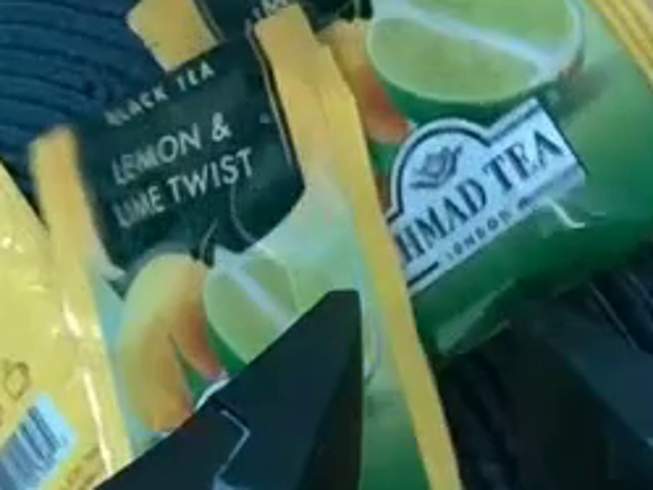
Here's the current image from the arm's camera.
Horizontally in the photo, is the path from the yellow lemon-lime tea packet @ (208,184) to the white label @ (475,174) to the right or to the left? Right.
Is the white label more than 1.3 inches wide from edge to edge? No.
